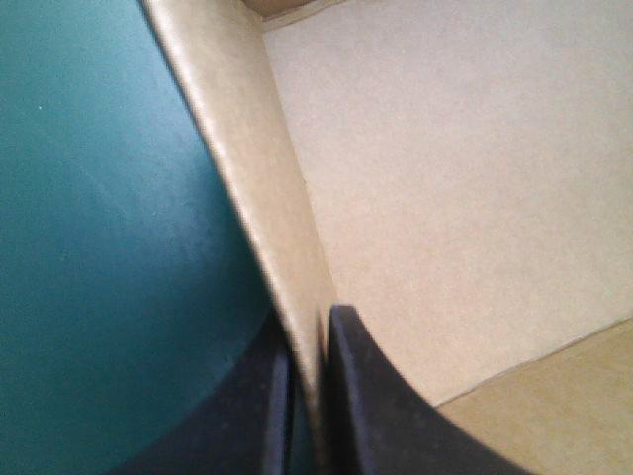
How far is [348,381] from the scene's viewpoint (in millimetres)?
83

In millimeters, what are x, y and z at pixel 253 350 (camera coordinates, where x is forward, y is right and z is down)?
(93, -11, 26)

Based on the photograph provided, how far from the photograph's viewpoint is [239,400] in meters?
0.077

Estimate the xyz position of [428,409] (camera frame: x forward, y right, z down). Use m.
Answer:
(0.075, 0.018, 0.030)

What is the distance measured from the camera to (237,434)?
0.219ft

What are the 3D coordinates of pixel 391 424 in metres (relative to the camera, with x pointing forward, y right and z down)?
(0.070, 0.011, 0.030)

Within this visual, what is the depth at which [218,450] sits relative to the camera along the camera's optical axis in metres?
0.063

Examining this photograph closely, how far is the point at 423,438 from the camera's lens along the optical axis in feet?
0.217

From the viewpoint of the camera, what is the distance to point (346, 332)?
10.0 centimetres

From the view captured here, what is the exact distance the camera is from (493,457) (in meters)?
0.061

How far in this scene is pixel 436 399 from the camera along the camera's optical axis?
21.9 centimetres

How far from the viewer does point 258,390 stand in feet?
0.261
